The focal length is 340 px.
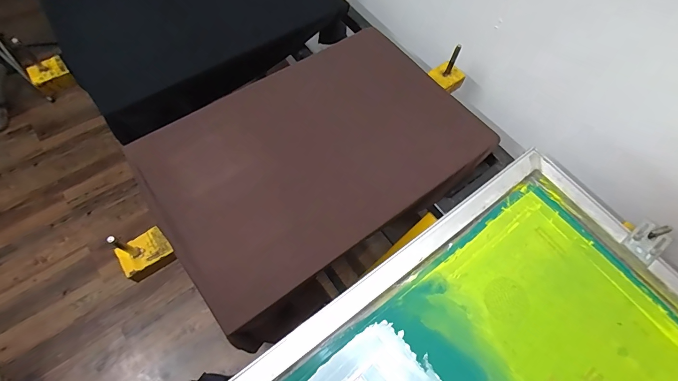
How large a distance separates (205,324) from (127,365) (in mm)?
298

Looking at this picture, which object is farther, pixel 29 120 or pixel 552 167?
pixel 29 120

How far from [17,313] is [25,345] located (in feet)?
0.406

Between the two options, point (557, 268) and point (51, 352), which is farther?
point (51, 352)

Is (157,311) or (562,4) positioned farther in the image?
(157,311)

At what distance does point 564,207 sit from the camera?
612 millimetres

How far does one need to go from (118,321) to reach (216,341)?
14.54 inches

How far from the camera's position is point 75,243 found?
4.490 feet

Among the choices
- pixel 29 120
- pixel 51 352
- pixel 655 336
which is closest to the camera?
pixel 655 336

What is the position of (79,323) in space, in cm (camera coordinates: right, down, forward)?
(-97.1, 49.8, 126.5)

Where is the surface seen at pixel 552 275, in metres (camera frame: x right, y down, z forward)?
(0.353, 0.140, 0.559)

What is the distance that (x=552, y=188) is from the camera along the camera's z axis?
619mm

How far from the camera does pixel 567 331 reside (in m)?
0.521

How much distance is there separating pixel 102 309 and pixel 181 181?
3.436 feet

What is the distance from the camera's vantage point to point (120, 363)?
1.226m

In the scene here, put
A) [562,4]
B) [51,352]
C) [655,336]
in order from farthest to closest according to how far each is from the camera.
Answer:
1. [51,352]
2. [562,4]
3. [655,336]

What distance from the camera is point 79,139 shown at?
5.117 ft

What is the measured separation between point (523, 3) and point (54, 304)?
176.8 cm

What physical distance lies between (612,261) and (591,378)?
0.661ft

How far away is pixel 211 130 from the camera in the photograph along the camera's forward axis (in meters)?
0.647

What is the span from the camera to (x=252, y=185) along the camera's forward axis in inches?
23.93

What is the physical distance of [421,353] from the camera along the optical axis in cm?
49.9

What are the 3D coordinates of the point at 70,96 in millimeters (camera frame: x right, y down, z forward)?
(-1347, -470, 1696)
